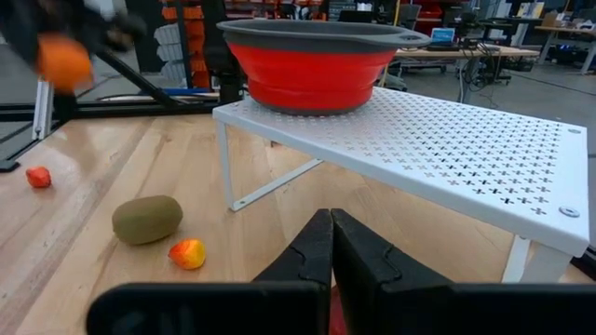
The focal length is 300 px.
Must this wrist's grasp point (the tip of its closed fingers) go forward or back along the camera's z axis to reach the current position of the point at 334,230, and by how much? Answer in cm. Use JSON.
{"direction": "back", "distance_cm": 2.3}

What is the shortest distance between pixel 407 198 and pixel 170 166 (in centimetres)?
37.2

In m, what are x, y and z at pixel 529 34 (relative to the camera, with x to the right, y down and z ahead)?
(3.643, -2.137, 4.739)

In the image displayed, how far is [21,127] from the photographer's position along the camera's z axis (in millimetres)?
621

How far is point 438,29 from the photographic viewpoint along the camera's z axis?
2440 millimetres

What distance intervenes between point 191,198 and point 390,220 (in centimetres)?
26.6

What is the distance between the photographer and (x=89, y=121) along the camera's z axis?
2.182ft

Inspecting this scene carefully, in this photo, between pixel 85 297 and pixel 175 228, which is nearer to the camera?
pixel 85 297

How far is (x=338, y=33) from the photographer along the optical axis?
1.289 ft

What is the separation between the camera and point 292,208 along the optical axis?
398 mm

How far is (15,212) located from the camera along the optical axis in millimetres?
377

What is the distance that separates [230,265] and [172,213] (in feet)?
0.29

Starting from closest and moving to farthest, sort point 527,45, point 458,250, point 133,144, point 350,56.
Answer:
point 350,56 → point 458,250 → point 133,144 → point 527,45

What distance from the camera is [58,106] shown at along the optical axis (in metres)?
0.64

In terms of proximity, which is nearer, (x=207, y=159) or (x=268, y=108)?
(x=268, y=108)

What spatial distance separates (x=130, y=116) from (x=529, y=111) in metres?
3.77

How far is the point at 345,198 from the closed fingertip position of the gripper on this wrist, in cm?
31.6

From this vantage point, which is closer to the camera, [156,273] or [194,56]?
[156,273]

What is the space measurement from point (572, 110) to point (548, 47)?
2172mm

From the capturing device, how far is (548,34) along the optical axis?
182.23 inches

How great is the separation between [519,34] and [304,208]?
5.69 metres

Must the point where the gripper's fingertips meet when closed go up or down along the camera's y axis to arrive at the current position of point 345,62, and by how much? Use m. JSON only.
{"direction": "up", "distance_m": 0.107}

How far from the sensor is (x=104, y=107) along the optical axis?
694 mm

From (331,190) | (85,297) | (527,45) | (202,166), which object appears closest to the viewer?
(85,297)

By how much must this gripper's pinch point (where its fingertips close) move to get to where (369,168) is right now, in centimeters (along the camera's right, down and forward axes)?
(4.1, -1.9, 11.4)

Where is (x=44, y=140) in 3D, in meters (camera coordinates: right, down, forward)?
(-0.484, -0.054, 0.567)

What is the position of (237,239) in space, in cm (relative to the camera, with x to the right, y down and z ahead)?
(-7.0, 8.0, 34.4)
